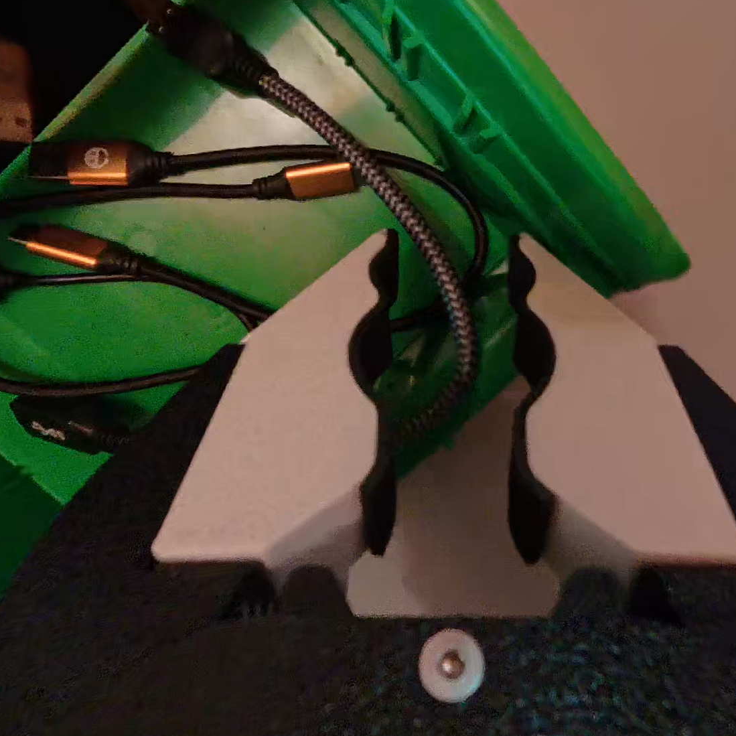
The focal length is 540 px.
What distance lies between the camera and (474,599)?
0.737 feet

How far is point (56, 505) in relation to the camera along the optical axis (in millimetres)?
224

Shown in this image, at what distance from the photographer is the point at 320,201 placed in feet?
0.595

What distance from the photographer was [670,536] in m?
0.063

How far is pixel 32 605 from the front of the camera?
69 millimetres

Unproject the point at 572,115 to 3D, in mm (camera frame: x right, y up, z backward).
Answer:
(33, 41, -78)

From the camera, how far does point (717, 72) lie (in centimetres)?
15.5

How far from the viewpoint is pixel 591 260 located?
11.1 centimetres

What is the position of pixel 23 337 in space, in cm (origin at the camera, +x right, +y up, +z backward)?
(-11.3, 1.4, -20.6)

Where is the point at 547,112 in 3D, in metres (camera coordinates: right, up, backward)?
(0.029, 0.042, -0.079)

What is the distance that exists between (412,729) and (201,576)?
3.0 cm

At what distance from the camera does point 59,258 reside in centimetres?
18.5

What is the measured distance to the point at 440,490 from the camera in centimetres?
21.2
